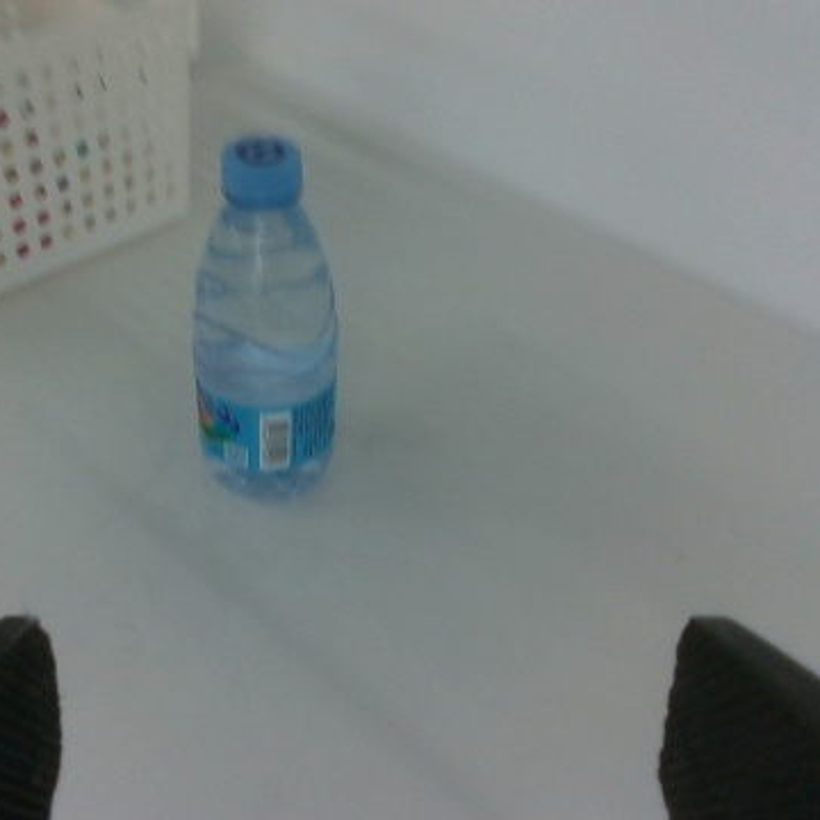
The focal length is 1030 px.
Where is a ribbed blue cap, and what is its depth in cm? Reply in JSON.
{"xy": [260, 160], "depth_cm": 39.2}
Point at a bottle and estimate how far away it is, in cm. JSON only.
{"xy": [265, 326], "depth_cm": 42.2}
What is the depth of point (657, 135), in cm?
64.2
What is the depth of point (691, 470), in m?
0.51
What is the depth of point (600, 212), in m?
0.69
